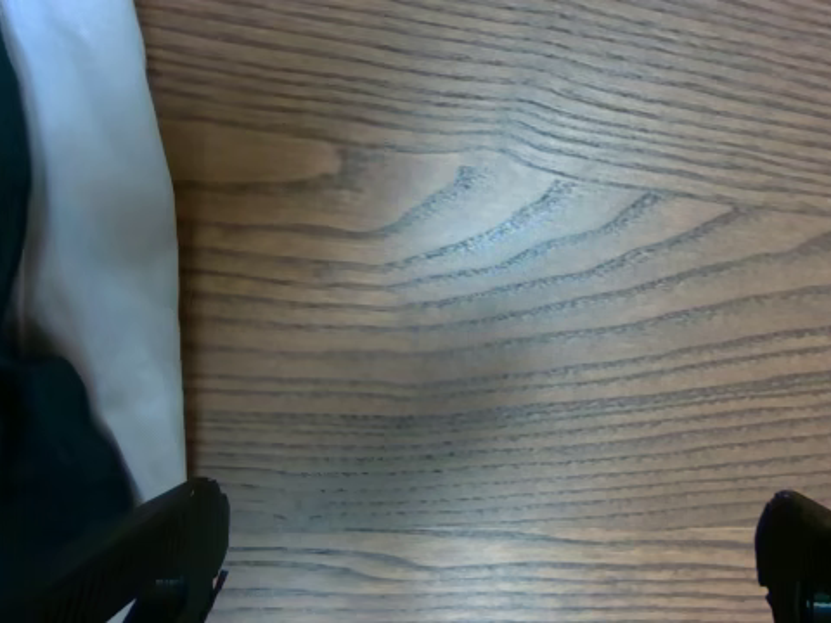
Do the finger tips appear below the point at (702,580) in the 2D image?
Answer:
No
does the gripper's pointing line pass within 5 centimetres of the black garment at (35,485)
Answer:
No
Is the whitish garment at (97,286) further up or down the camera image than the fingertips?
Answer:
Up
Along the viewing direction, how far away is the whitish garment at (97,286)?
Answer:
13.7 centimetres
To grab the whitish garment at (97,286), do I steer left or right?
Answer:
Left
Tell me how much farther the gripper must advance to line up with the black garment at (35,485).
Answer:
3.4 centimetres
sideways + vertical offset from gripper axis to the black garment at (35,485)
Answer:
11.3 centimetres to the left; 2.7 centimetres down
